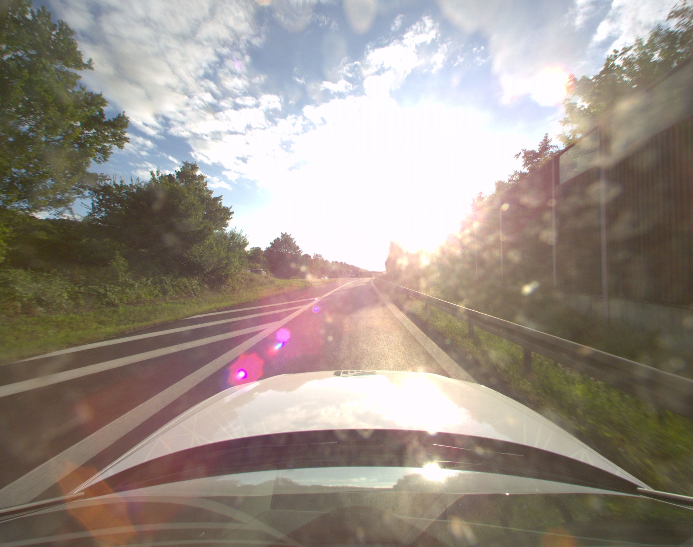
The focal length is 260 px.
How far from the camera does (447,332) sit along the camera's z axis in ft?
20.9

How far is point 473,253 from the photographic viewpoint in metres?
16.6

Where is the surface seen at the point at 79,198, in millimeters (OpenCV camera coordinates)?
(-10607, -2834, 10125)

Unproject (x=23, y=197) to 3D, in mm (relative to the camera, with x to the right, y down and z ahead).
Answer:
(-10391, -2323, 8212)

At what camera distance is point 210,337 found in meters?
6.21

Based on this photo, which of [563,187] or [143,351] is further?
[563,187]

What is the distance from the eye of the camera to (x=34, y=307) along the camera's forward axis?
7.79 metres

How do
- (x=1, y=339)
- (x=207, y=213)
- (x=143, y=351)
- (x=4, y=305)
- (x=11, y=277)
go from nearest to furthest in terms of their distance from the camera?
(x=143, y=351) < (x=1, y=339) < (x=4, y=305) < (x=11, y=277) < (x=207, y=213)

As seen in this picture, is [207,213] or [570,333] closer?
[570,333]

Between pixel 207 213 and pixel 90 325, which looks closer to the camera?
pixel 90 325

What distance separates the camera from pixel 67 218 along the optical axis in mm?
10805

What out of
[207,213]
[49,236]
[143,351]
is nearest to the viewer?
[143,351]

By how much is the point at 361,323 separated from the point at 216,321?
15.3 feet

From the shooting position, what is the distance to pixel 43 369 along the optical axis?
13.5 feet

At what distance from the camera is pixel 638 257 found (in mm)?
5193

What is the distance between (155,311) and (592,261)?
49.2 feet

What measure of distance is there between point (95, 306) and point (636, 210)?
1583cm

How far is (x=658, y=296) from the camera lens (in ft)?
15.6

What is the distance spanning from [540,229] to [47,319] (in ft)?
51.4

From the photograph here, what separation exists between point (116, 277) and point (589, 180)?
660 inches

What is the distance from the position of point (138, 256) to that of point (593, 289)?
20.0 m

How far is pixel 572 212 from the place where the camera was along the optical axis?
282 inches

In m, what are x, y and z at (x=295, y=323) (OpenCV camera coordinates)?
(-1.67, 1.54, 7.78)
